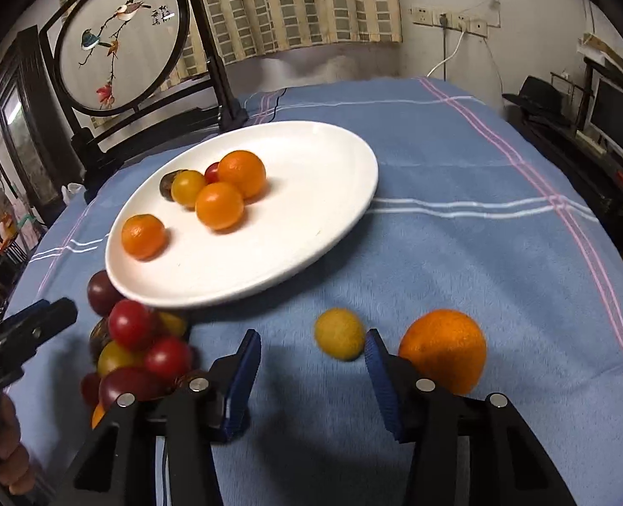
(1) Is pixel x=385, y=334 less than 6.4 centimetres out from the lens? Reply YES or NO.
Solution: NO.
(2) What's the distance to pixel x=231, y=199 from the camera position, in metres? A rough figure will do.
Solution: Estimated at 0.19 metres.
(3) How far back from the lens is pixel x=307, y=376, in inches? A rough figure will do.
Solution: Approximately 5 inches.
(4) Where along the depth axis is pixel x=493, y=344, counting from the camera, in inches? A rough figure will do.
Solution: Roughly 4 inches.
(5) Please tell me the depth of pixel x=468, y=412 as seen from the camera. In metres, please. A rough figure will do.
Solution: About 0.06 metres.
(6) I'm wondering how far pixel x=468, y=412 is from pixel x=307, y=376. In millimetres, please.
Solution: It comes to 85 millimetres.
